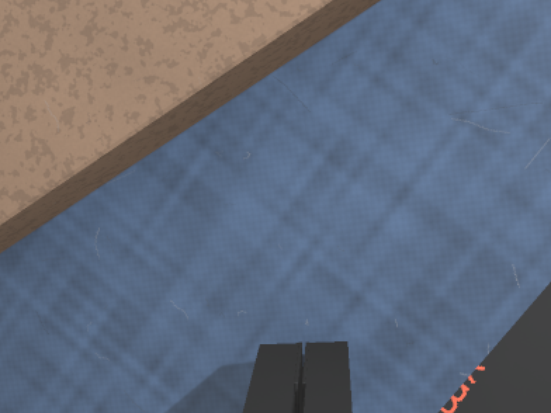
(1) the depth at the box at (111,10) in inches? Reply in plain English.
Solution: It's 5.7 inches away.
(2) From pixel (387,16), how far is the box at (111,10) in inches? Reply in plain English.
Solution: That's roughly 2.6 inches.
(3) What's the distance from my viewpoint to pixel (356,28) in inches? Reply in plain English.
Solution: About 6.2 inches from the camera.
(4) distance camera pixel (243,162)
Answer in inches. Reply in plain English.
Solution: The camera is 6.7 inches from pixel (243,162).
(5) So how far away from us is pixel (402,65) in this picture in inches? Reply in plain English.
Solution: 6.1 inches or so.
(6) Estimate how far from the lens pixel (270,110) is. Answer in inches. Reply in plain English.
Solution: Depth: 6.5 inches.
(7) Does pixel (387,16) lie beyond 8 inches of the camera? Return a boolean.
Solution: False
(8) Estimate the camera's range to pixel (21,215). Answer in inches. Reply in plain English.
Solution: I'd estimate 6.3 inches.
